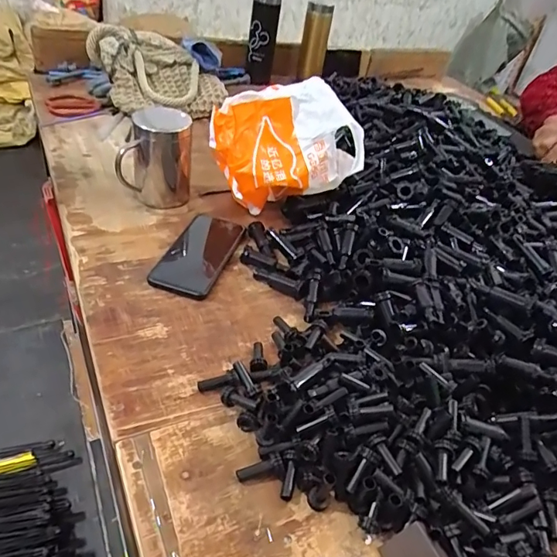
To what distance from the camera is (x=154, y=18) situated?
2366mm

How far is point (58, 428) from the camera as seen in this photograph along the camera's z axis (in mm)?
1150

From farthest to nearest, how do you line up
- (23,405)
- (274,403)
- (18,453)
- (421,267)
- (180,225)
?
(23,405)
(18,453)
(180,225)
(421,267)
(274,403)

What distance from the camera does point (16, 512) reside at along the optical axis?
0.946 meters

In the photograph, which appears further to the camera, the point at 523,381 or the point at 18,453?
the point at 18,453

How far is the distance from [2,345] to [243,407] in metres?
1.138

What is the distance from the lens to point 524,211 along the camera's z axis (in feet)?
2.410

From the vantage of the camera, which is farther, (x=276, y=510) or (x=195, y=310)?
(x=195, y=310)

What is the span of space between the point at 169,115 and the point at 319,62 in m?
0.612

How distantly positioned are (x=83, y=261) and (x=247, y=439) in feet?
0.984

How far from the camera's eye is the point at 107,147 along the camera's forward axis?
801 mm

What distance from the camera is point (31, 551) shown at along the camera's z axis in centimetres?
88.1

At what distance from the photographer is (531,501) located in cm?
39.3

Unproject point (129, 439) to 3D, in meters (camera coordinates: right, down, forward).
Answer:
(-0.128, 0.139, 0.408)

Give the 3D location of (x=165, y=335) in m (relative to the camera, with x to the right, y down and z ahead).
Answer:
(-0.120, 0.060, 0.500)

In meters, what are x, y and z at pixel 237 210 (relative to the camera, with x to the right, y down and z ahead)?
(-0.061, -0.103, 0.709)

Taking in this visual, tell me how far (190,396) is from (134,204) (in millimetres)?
337

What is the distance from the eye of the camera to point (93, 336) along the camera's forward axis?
0.483 meters

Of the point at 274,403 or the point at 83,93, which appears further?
the point at 83,93

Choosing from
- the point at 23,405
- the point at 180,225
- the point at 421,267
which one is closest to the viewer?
the point at 421,267

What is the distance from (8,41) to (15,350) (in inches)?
52.03

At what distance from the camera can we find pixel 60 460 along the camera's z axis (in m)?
1.089

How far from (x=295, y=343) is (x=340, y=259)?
0.150m
